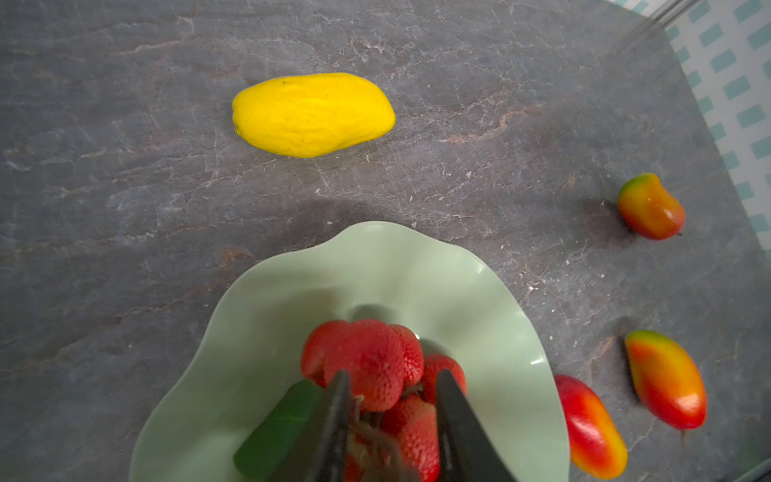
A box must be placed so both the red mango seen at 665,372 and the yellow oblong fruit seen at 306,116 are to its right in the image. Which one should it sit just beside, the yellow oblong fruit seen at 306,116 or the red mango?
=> the yellow oblong fruit
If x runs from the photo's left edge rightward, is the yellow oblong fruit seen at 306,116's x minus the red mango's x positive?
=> no
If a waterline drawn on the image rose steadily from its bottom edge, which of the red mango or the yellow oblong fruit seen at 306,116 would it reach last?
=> the yellow oblong fruit
